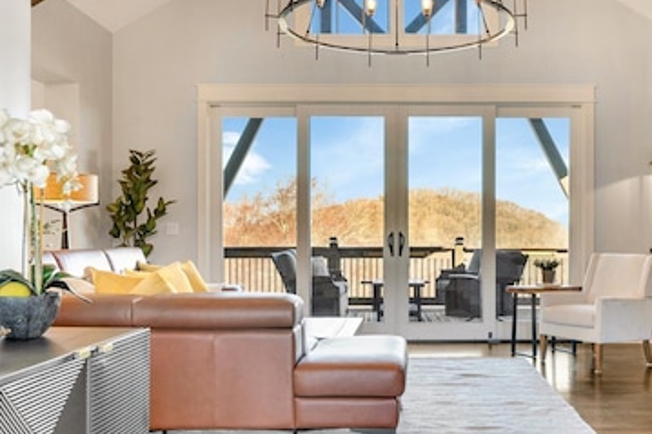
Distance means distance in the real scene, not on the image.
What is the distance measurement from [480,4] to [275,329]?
7.70 feet

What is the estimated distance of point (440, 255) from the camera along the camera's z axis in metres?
7.53

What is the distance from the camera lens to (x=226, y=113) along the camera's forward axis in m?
7.76

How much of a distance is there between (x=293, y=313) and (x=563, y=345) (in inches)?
169

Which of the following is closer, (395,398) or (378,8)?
(395,398)

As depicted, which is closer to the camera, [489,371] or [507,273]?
[489,371]

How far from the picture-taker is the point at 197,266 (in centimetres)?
763

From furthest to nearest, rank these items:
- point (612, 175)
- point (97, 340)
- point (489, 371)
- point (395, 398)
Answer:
1. point (612, 175)
2. point (489, 371)
3. point (395, 398)
4. point (97, 340)

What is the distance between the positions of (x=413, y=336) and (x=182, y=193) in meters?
2.59

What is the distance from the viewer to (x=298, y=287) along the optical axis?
25.0 feet

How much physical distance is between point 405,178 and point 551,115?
1.52 m

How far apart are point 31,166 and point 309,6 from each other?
6130 mm

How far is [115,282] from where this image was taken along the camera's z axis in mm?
4069

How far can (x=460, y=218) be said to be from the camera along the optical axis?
751 cm

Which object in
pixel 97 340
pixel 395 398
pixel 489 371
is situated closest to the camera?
pixel 97 340

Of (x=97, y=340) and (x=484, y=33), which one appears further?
(x=484, y=33)

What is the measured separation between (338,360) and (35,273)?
1796 millimetres

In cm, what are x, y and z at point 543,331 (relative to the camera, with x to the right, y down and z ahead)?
(174, 92, 619)

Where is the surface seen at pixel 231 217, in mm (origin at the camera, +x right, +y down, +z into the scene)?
(-896, 2, 7759)

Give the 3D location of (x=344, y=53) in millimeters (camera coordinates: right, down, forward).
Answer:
(181, -1550, 7573)

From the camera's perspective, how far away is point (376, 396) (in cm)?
357

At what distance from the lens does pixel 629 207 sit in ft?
24.0

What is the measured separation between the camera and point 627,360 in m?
6.22
